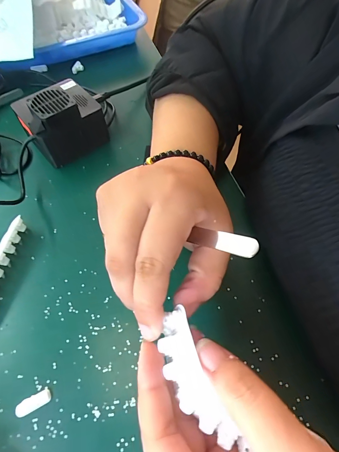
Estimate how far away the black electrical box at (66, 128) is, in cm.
30.2
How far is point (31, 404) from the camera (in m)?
0.189
